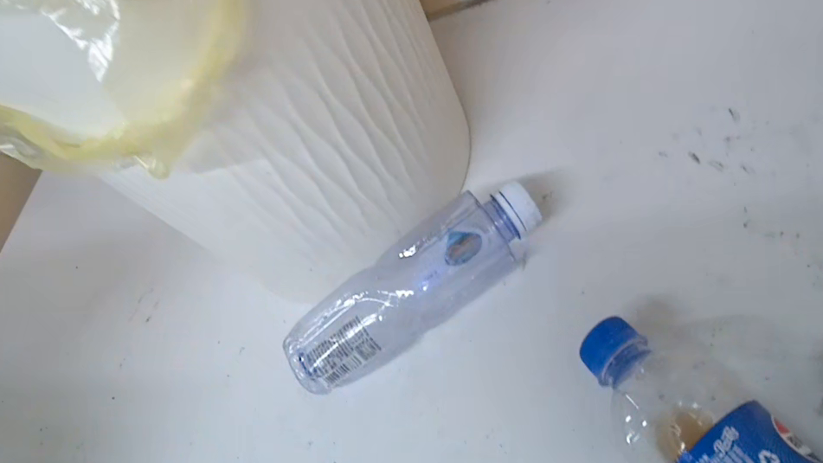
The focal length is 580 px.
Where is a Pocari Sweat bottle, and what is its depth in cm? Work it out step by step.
Location: (446, 264)
Opposite edges: (296, 377), (532, 198)
Span in pixels = sqrt((532 - 296)^2 + (377 - 198)^2) = 296 px
Real span: about 18.1 cm
Depth = focal length * real span / span in pixels = 580 * 18.1 / 296 = 35.5 cm
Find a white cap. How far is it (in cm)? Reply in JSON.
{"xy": [515, 199], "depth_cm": 36.2}
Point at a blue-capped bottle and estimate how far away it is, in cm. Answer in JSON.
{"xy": [716, 455], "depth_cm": 23.3}
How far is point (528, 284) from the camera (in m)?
0.380
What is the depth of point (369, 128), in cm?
34.0
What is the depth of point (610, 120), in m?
0.417
